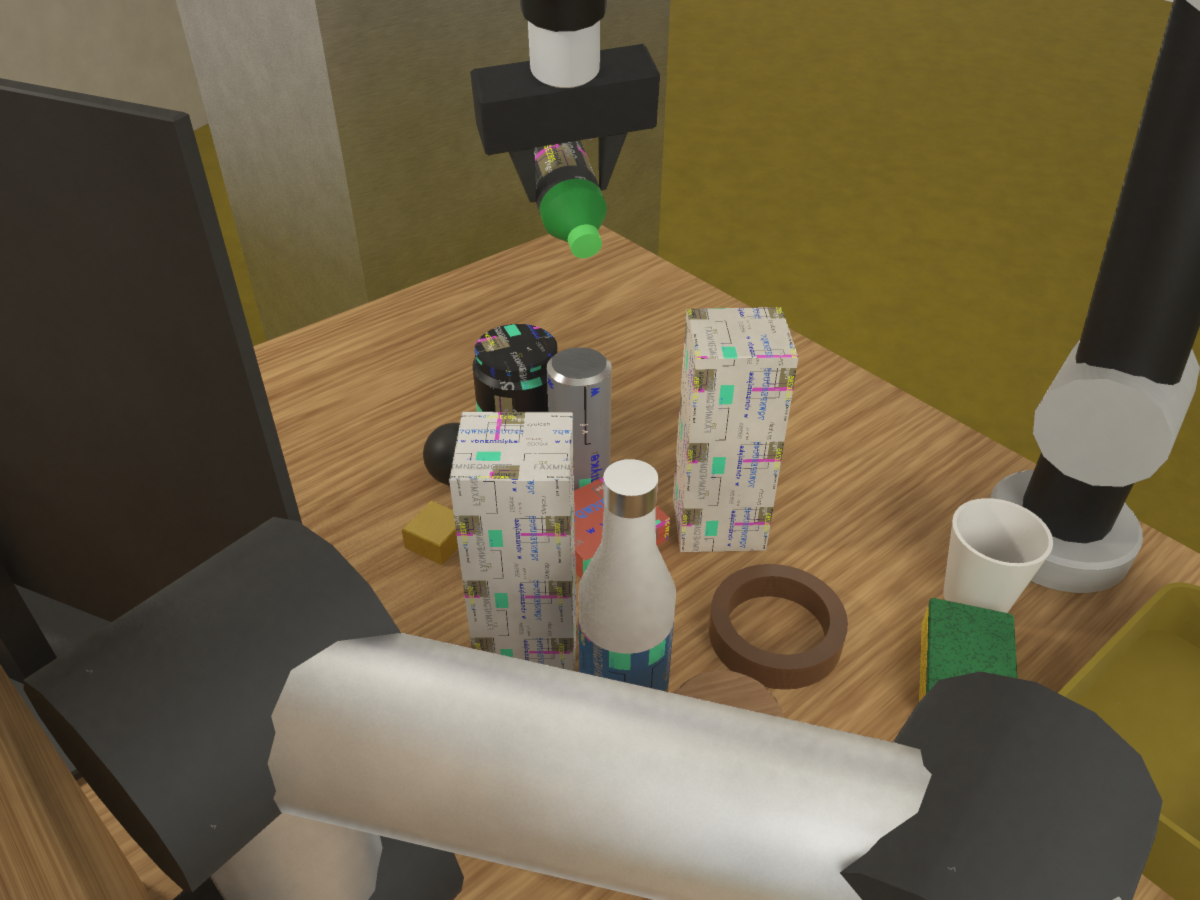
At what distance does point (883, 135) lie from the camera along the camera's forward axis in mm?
3065

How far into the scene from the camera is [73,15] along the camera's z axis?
258.7 cm

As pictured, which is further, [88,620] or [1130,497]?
[1130,497]

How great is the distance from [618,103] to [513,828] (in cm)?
66.2

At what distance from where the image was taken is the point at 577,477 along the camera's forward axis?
2.687ft

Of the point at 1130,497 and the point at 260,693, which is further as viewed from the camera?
the point at 1130,497

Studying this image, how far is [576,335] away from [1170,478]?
1347mm

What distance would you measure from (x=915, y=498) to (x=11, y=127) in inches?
28.34

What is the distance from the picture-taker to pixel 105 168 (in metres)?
0.364

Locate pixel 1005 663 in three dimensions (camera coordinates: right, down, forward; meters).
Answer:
(0.287, 0.151, 0.672)

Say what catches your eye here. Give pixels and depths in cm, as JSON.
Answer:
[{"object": "box", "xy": [731, 426], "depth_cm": 70.9}]

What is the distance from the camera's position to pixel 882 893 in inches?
12.03

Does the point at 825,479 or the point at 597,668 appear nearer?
the point at 597,668

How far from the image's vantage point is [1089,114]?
10.537ft

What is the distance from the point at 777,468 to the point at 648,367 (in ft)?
0.968

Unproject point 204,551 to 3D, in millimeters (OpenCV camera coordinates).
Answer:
(-214, 55, 514)

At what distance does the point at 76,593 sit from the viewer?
614 millimetres

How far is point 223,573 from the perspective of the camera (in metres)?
0.348
